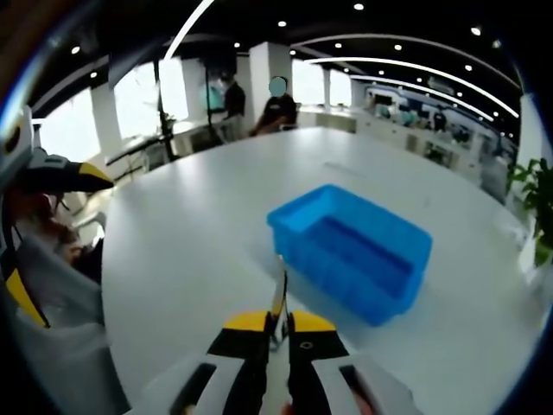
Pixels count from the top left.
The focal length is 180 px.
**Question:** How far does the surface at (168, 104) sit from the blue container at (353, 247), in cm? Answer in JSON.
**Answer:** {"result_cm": 422.8}

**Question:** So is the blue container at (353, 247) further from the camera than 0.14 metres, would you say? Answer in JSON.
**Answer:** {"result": true}

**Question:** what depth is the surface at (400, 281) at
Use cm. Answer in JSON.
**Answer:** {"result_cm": 17.6}

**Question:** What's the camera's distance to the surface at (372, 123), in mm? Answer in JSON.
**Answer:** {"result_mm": 1961}

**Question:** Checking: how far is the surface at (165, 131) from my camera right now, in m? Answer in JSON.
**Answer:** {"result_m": 0.681}

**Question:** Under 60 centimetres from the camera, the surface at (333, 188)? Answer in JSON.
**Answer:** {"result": true}

